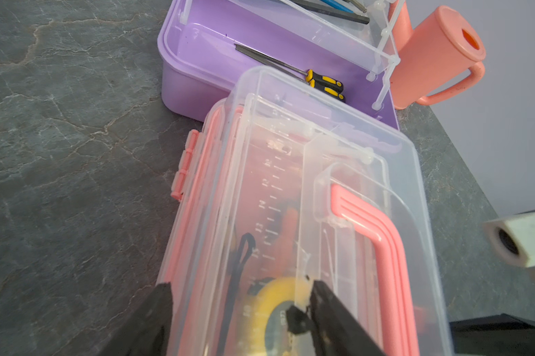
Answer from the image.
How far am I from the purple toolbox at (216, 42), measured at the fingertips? 0.297 metres
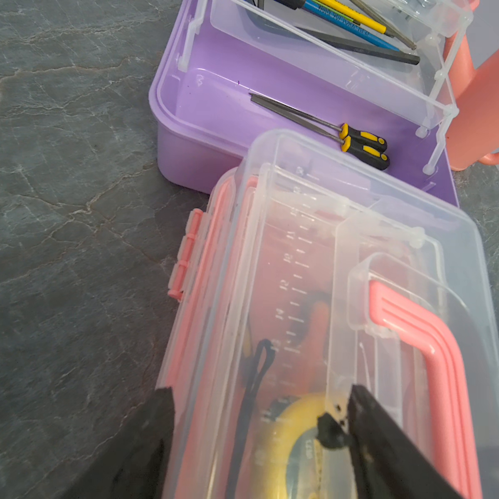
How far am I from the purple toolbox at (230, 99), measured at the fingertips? 0.282 metres
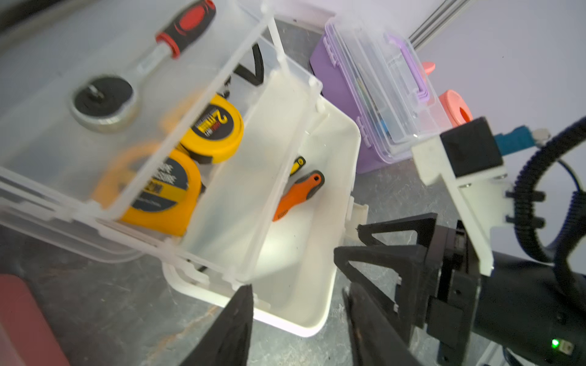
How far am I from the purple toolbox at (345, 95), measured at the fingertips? 0.335 metres
